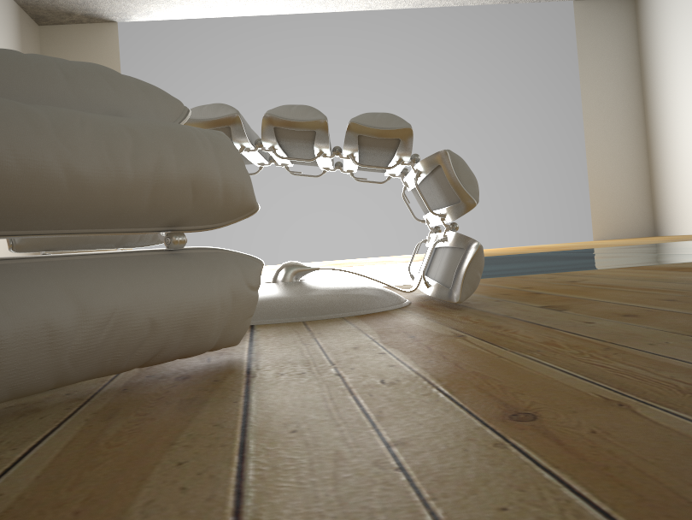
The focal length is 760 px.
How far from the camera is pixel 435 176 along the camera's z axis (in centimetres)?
145

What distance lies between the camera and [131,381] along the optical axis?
0.86 m

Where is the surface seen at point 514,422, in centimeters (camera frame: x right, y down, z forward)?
(12, 12, 55)

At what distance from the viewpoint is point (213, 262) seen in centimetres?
93

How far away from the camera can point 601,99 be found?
303 inches

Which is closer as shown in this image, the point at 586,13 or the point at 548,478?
the point at 548,478

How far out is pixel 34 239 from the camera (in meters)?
1.49

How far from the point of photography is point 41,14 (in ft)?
22.2

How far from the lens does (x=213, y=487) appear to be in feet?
1.46

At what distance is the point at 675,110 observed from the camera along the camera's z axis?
7201mm

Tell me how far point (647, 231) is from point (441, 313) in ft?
23.0

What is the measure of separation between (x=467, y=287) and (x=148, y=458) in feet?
3.19

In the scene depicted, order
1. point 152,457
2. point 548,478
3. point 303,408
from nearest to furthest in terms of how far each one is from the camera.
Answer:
point 548,478
point 152,457
point 303,408

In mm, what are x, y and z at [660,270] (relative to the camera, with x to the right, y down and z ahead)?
(884, 29, 2156)

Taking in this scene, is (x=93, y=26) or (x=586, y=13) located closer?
(x=93, y=26)

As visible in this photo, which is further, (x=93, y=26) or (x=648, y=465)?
(x=93, y=26)

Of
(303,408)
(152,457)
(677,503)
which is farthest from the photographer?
(303,408)

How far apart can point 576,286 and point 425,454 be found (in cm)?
139

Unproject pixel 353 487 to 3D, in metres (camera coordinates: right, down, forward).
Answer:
(0.00, 0.13, 0.43)

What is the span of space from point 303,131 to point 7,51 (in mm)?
666

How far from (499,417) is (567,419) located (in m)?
0.05

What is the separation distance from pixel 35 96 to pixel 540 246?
6325 millimetres

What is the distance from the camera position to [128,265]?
2.66 feet
